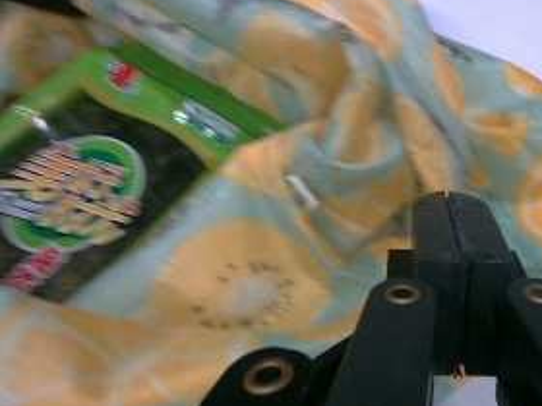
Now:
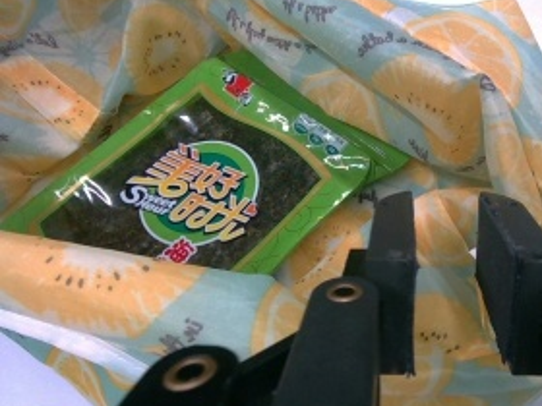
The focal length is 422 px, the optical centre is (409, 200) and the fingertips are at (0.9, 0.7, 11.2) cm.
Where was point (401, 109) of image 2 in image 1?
[274, 77]
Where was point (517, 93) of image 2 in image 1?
[393, 54]
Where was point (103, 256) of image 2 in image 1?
out of view
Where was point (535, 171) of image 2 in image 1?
[401, 131]
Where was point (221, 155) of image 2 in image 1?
[101, 151]
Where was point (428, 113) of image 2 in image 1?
[294, 75]
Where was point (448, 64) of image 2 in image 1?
[305, 16]
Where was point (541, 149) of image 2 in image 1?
[408, 109]
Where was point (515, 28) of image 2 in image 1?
out of view
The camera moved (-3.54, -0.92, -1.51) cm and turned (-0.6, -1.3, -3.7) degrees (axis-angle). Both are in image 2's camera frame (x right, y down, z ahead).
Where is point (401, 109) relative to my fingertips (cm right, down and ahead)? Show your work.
Same point in image 1: (274, 77)
Lens distortion: small
Corrected for the turn = (274, 77) rotated by (0.6, 1.3, 3.7) degrees = (292, 65)
Parallax in x = 292 - 401 = -109 px
Pixels from centre = 292 - 409 = -117 px
Depth = (focal length * move right - pixels from centre * move ahead) / parallax = (422 * (-3.54) - (-117) * (-1.51)) / (-109) = (-1493.88 - 176.67) / (-109) = -1670.55 / (-109) = 15.3 cm
Right of the camera = (x - centre x) * depth / focal length = (401 - 409) * 15.3 / 422 = -0.3 cm
Down from the camera = (y - centre y) * depth / focal length = (109 - 200) * 15.3 / 422 = -3.3 cm
Offset = (right, down, depth) - fingertips = (-0.3, -3.3, 15.3) - (0.9, 0.7, 11.2) = (-1.2, -4.0, 4.1) cm
Between the fingers? no
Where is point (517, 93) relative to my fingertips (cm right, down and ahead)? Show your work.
Same point in image 1: (393, 54)
Lens distortion: small
Corrected for the turn = (393, 54) rotated by (0.6, 1.3, 3.7) degrees = (412, 49)
Parallax in x = 412 - 517 = -105 px
Pixels from centre = 412 - 409 = 3 px
Depth = (focal length * move right - pixels from centre * move ahead) / parallax = (422 * (-3.54) - 3 * (-1.51)) / (-105) = (-1493.88 - (-4.53)) / (-105) = -1489.35 / (-105) = 14.2 cm
Right of the camera = (x - centre x) * depth / focal length = (517 - 409) * 14.2 / 422 = 3.6 cm
Down from the camera = (y - centre y) * depth / focal length = (93 - 200) * 14.2 / 422 = -3.6 cm
Offset = (right, down, depth) - fingertips = (3.6, -3.6, 14.2) - (0.9, 0.7, 11.2) = (2.7, -4.3, 3.0) cm
Between the fingers? no
